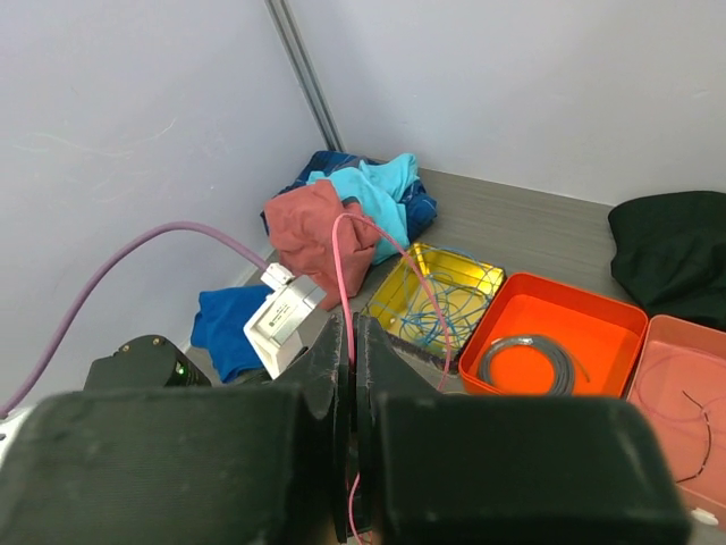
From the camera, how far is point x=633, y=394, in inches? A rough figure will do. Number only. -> 21
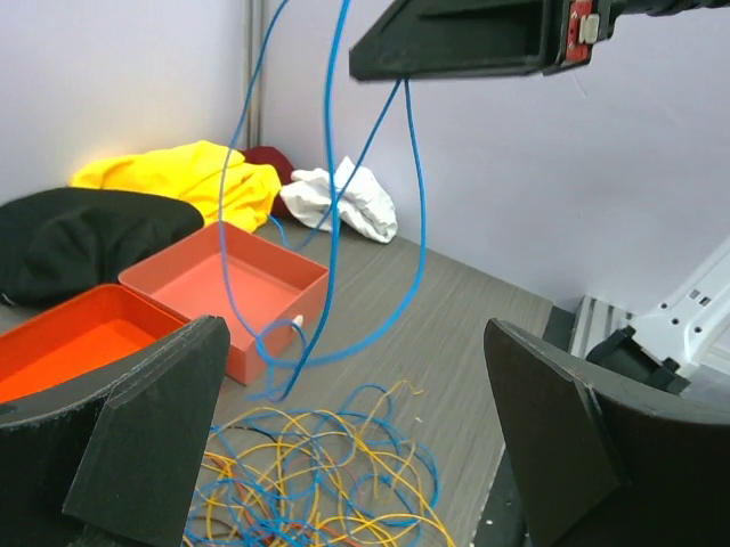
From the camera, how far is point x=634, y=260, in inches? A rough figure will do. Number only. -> 28
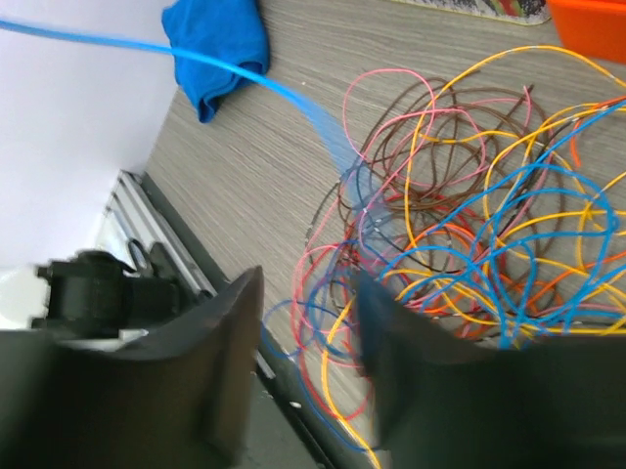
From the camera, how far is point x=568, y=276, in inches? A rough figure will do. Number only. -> 8
